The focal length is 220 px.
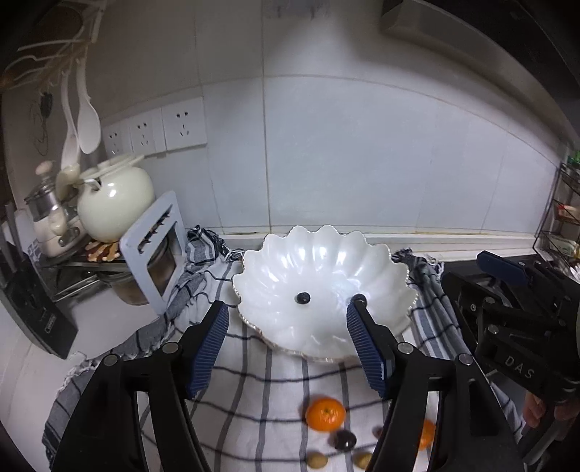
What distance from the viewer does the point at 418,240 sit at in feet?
1.561

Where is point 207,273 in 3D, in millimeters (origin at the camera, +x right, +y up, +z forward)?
(-156, -52, 415)

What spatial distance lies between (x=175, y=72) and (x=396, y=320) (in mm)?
563

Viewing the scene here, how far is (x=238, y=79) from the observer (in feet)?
0.977

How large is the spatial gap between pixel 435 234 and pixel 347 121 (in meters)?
0.357

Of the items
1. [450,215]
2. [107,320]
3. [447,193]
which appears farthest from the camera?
[450,215]

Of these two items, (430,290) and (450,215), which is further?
(450,215)

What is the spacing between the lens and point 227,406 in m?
0.232

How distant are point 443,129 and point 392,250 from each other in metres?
0.306

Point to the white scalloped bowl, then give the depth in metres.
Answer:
[326,261], 0.442 metres

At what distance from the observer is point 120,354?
0.259m

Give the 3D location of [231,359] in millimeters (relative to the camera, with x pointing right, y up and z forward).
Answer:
(-82, -166, 293)

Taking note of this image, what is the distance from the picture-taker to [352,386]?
0.253 metres

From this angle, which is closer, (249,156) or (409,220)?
(249,156)

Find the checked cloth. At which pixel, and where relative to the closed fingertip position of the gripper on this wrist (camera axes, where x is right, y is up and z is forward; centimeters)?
[254,381], offset (-4.5, -15.1, 13.4)

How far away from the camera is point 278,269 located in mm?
414

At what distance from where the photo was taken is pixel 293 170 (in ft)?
1.321

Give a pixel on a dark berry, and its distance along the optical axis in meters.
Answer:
[302,298], 0.367 meters

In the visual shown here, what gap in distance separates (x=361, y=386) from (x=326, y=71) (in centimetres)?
49.3

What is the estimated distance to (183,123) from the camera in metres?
0.335

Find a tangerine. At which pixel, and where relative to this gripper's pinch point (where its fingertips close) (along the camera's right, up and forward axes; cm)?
(325, 414), offset (4.4, -15.5, 6.7)
